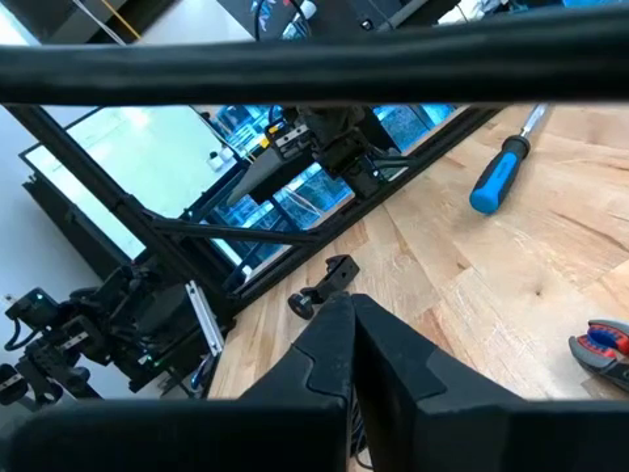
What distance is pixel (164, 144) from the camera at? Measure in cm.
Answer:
about 307.3 cm
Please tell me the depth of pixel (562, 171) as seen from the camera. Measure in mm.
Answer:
about 440 mm
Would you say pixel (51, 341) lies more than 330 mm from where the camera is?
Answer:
yep
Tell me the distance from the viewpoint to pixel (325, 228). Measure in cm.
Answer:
about 78.0 cm
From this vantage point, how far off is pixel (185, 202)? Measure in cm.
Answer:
about 308.8 cm
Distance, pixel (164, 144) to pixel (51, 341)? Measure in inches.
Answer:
about 101.3 in
